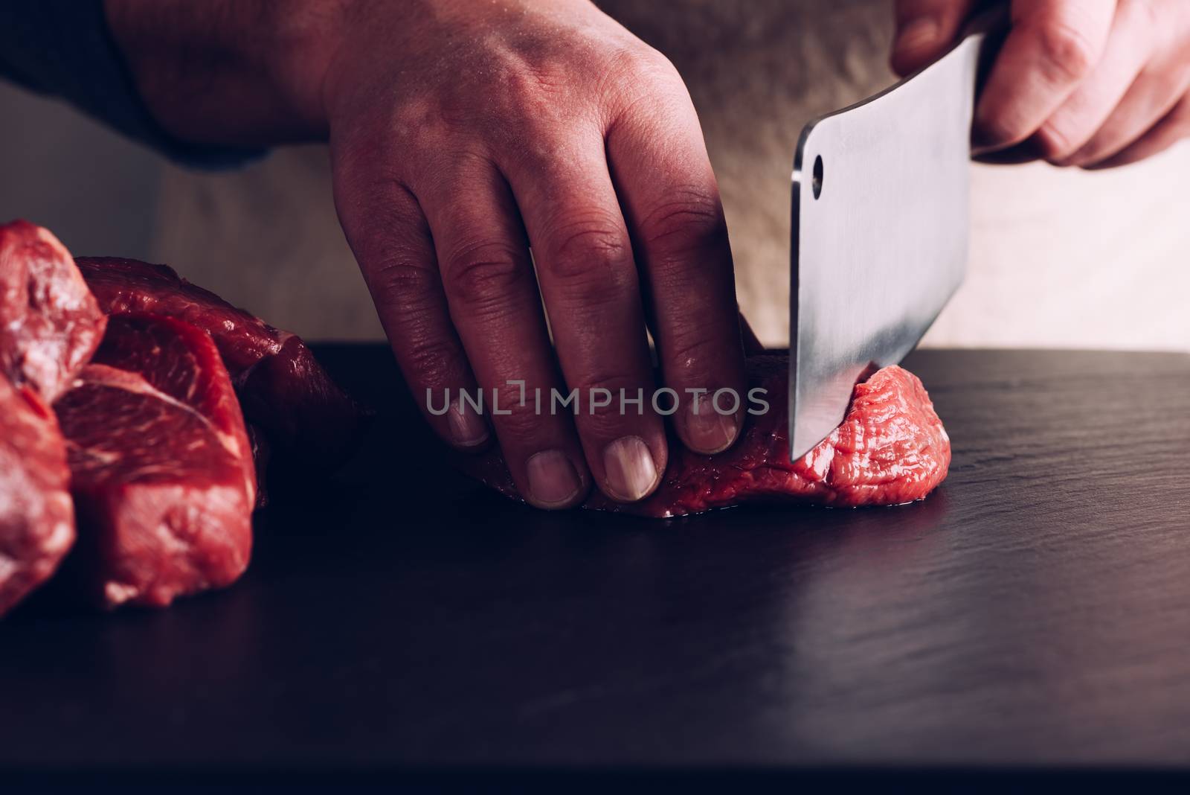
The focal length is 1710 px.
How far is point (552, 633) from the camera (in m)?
0.342
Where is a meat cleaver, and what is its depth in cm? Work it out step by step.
Location: (875, 234)
Opposite edges: (796, 459), (971, 35)
Size in the image = sqrt((971 - 796)^2 + (459 - 35)^2) = 459 px
Real size ≈ 11.4 cm
Distance from the camera = focal length * real size / size in the image = 1710 * 11.4 / 459 = 42.5 cm
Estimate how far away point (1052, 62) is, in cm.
51.3
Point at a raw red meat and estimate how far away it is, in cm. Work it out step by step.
Location: (825, 474)
Opposite edges: (468, 470), (943, 435)
Size in the image = sqrt((943 - 468)^2 + (470 - 435)^2) = 476 px
Real size ≈ 11.7 cm
Distance from the camera = focal length * real size / size in the image = 1710 * 11.7 / 476 = 42.0 cm
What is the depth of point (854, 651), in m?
0.335
